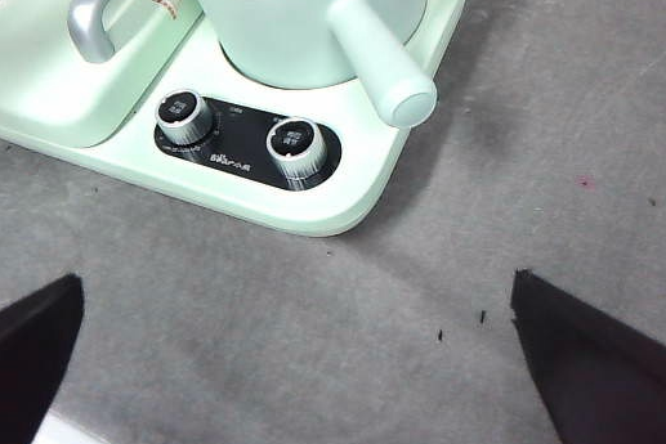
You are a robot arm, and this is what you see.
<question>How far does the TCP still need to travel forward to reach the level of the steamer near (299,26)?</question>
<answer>Estimated 23.8 centimeters.</answer>
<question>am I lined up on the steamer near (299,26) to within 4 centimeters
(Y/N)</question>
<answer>Y</answer>
